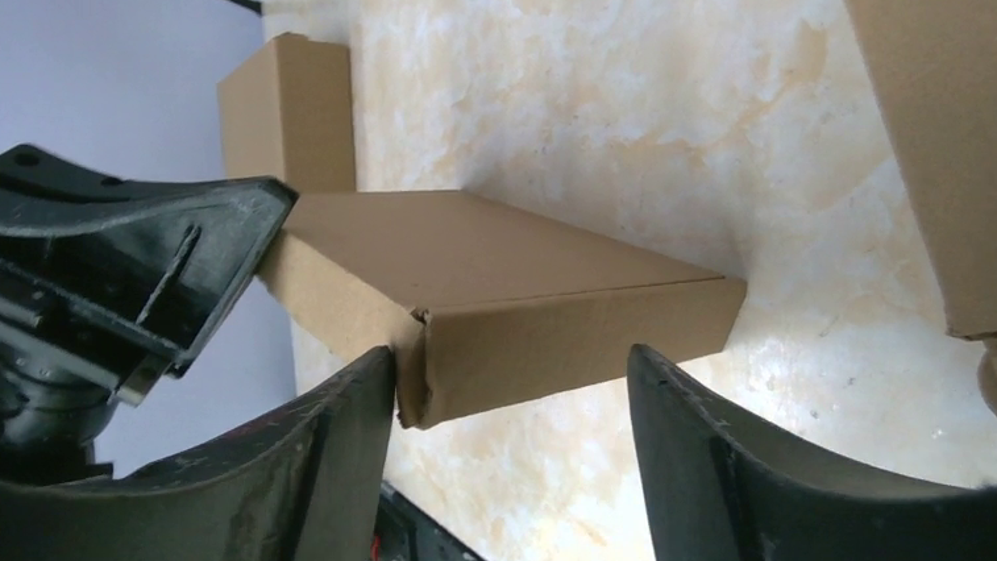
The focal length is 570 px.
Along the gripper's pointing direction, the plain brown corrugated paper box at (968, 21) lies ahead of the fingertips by 1.6 in.
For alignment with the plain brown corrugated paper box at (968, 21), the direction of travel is right.
